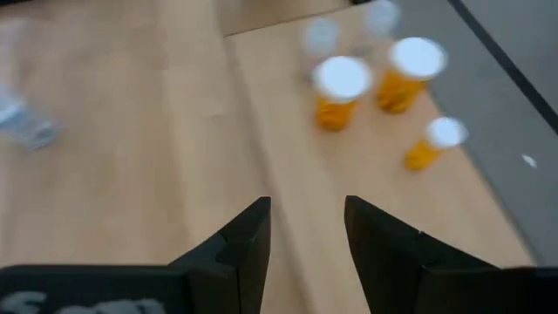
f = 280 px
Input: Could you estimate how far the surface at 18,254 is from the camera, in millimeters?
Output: 295 millimeters
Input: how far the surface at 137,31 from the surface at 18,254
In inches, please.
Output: 12.8 inches
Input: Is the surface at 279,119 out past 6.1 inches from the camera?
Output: Yes
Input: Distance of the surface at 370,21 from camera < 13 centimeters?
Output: No
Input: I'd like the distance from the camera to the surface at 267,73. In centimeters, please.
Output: 32.8 centimeters
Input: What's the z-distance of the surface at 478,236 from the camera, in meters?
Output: 0.246 meters
